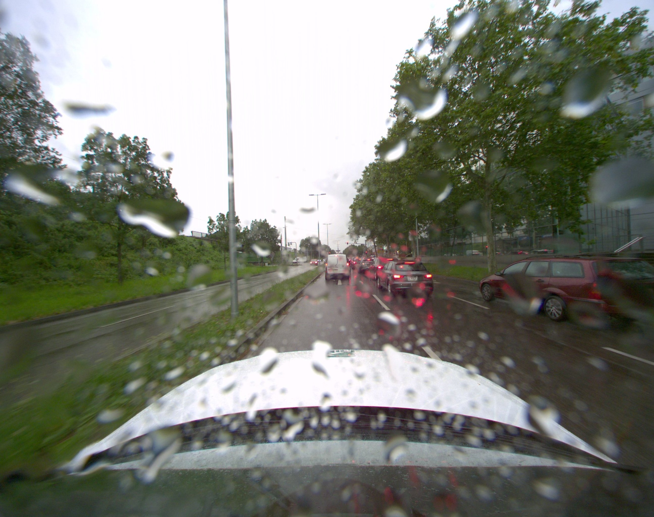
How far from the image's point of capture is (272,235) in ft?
143

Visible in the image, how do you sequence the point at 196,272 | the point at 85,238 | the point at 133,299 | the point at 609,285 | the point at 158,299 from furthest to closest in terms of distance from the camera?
1. the point at 196,272
2. the point at 85,238
3. the point at 158,299
4. the point at 133,299
5. the point at 609,285

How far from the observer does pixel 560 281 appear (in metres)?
5.55

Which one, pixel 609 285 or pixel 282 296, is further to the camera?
pixel 282 296

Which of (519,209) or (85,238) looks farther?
(85,238)

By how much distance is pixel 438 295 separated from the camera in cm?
906

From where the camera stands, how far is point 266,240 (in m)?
45.8

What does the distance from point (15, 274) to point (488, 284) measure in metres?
23.4

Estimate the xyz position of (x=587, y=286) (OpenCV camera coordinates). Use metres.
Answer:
(5.16, 0.59, 4.94)

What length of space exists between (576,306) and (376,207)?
24838mm

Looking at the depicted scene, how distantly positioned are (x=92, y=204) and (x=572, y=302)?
18516mm

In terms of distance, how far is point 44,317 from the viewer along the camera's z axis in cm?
808

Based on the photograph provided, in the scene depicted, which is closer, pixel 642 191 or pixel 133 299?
pixel 133 299

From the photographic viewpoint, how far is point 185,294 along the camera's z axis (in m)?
15.5

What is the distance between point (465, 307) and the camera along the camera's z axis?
23.6ft

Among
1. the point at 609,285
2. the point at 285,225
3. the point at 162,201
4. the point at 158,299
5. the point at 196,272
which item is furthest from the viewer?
the point at 285,225

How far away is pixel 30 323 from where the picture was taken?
7630mm

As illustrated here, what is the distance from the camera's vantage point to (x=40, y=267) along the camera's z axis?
569 inches

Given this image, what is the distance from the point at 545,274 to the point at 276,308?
723 cm

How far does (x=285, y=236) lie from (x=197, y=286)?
49.3 m

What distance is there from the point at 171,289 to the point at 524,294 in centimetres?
1674

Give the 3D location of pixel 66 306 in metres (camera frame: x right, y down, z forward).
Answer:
(-9.86, 1.82, 9.11)

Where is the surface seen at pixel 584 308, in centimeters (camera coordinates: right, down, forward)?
(514, 102, 497)
